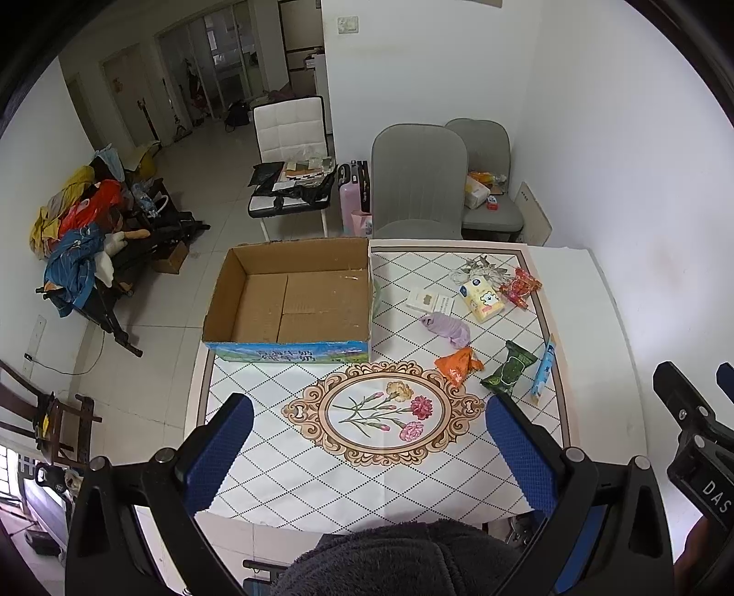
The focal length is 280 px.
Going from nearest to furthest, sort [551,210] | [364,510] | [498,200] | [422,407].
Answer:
[364,510]
[422,407]
[551,210]
[498,200]

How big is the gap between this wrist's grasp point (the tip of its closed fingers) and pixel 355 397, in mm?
427

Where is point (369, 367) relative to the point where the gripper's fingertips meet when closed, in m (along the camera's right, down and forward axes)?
(0.001, 0.080, 0.435)

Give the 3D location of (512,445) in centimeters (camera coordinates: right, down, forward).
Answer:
(5.5, 5.1, 8.9)

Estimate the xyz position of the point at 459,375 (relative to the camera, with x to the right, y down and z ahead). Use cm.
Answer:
(17.5, 12.2, 51.0)

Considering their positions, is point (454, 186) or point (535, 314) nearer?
point (535, 314)

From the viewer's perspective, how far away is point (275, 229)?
5.855ft

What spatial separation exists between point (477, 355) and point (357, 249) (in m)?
0.359

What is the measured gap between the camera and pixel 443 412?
0.513 meters

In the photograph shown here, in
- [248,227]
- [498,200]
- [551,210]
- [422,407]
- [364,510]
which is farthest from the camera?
[248,227]

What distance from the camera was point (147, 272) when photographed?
1663 mm

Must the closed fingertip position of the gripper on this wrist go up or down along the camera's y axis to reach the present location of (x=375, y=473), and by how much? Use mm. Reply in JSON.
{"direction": "down", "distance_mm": 265}

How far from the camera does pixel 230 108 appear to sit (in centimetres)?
284.1

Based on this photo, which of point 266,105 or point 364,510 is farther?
point 266,105

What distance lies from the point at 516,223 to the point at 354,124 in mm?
948

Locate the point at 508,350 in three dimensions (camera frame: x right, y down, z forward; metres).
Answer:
(0.293, 0.082, 0.536)

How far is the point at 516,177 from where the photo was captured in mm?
1227

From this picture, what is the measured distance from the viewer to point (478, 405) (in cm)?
51.6

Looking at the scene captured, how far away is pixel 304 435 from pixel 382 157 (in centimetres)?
95.0

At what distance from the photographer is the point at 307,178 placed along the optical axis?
1.320 meters

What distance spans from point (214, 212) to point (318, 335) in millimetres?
1979

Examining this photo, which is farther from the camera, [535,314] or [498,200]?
[498,200]

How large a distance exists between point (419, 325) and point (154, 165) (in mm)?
4052

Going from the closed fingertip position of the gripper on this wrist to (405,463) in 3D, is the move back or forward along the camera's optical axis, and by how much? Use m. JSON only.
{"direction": "forward", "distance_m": 0.336}

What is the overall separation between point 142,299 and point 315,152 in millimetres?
1567

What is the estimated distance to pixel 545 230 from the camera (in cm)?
103.3

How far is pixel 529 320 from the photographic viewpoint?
1.992 ft
